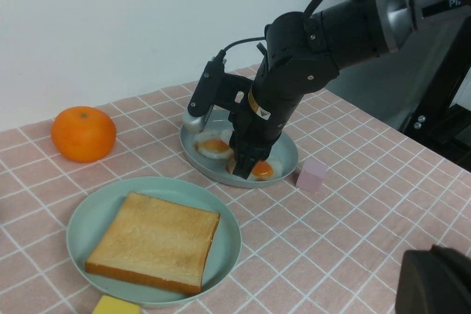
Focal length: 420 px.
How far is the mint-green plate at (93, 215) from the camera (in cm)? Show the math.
True size ≈ 19.1 cm
Edges: (67, 242), (241, 242)
Apparent size = 241 - 67 = 174 px
Distance = focal length * true size / apparent size = 420 * 19.1 / 174 = 46.1 cm
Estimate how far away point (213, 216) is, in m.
0.525
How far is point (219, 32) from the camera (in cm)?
78.2
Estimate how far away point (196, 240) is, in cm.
48.6
